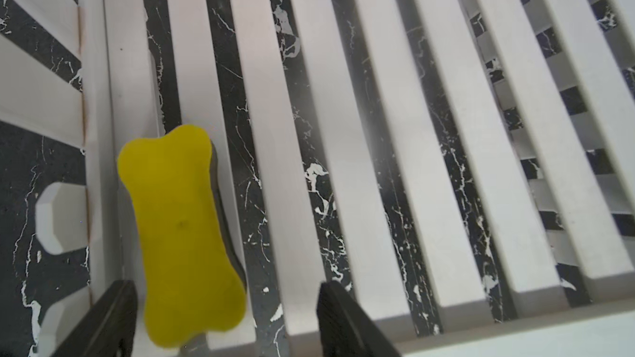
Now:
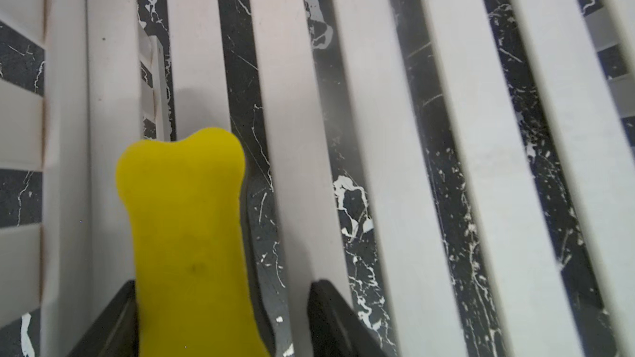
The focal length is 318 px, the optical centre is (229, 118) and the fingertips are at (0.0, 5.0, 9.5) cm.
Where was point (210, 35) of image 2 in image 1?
[205, 46]
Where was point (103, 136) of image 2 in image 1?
[124, 126]
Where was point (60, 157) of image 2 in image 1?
[97, 136]
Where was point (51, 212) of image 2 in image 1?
[93, 178]
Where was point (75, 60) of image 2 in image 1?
[102, 66]
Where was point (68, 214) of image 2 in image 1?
[104, 182]
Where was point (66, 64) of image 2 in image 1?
[96, 68]
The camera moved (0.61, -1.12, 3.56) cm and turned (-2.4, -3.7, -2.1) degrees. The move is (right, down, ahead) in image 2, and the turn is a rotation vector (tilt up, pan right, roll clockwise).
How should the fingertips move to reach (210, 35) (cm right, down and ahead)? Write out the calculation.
Match in image 1: (205, 46)
Lens distortion: small
Without the rotation = (205, 46) rotated by (2.4, 3.7, 2.1) degrees = (228, 32)
Shift in x = 228 - 210 = 18 px
Pixels from centre = 228 - 229 = -1 px
Depth = (focal length × move right - pixels from centre × move ahead) / shift = (318 × 0.61 - (-1) × 3.56) / 18 = (193.98 - (-3.56)) / 18 = 197.54 / 18 = 11.0 cm
Right of the camera ≈ -0.7 cm
Down from the camera ≈ -2.7 cm
Offset = (right, down, depth) - fingertips = (-0.7, -2.7, 11.0) - (0.0, 5.0, 9.5) = (-0.7, -7.7, 1.5) cm
Between the fingers? no
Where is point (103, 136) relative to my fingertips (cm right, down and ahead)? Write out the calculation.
Match in image 1: (124, 126)
Lens distortion: small
Without the rotation = (124, 126) rotated by (2.4, 3.7, 2.1) degrees = (146, 109)
Shift in x = 146 - 103 = 43 px
Pixels from centre = 146 - 229 = -83 px
Depth = (focal length × move right - pixels from centre × move ahead) / shift = (318 × 0.61 - (-83) × 3.56) / 43 = (193.98 - (-295.48)) / 43 = 489.46 / 43 = 11.4 cm
Right of the camera = (x - centre x) × depth / focal length = (103 - 229) × 11.4 / 318 = -4.5 cm
Down from the camera = (y - centre y) × depth / focal length = (136 - 118) × 11.4 / 318 = 0.6 cm
Offset = (right, down, depth) - fingertips = (-4.5, 0.6, 11.4) - (0.0, 5.0, 9.5) = (-4.5, -4.4, 1.9) cm
Between the fingers? no
